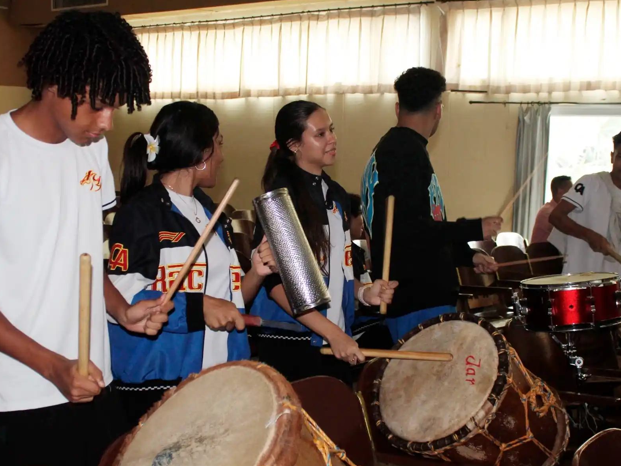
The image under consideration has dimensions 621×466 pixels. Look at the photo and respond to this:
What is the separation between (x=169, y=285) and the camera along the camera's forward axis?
1.93 meters

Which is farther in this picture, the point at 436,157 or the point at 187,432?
the point at 436,157

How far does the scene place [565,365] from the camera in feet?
10.1

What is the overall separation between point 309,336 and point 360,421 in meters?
0.47

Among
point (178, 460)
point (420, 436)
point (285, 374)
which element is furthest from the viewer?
point (285, 374)

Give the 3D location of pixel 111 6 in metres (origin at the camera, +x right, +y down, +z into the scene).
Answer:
(-2.45, -2.78, 8.77)

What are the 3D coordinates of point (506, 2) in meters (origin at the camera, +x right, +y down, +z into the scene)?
(1.91, -2.25, 7.09)

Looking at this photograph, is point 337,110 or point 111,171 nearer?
point 111,171

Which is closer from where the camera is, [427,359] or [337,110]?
[427,359]

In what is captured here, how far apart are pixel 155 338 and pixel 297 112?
102cm

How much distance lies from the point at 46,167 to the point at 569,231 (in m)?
3.66

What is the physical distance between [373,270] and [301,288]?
35.6 inches

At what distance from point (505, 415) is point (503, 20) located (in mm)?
5853

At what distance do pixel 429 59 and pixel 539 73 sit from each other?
3.57 ft

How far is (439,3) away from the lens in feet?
24.2

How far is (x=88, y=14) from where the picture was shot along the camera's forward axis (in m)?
1.54

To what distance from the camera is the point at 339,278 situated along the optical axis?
2476 mm

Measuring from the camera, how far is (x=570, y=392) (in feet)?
9.46

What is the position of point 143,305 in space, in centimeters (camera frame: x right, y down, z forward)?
(-39, 17, 165)

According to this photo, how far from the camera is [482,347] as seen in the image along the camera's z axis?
7.10ft

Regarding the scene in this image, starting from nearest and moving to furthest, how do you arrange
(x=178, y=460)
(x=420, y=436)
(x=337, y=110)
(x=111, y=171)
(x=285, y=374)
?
(x=178, y=460)
(x=111, y=171)
(x=420, y=436)
(x=285, y=374)
(x=337, y=110)

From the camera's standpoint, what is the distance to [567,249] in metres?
4.69

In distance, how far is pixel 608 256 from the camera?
4.60 meters
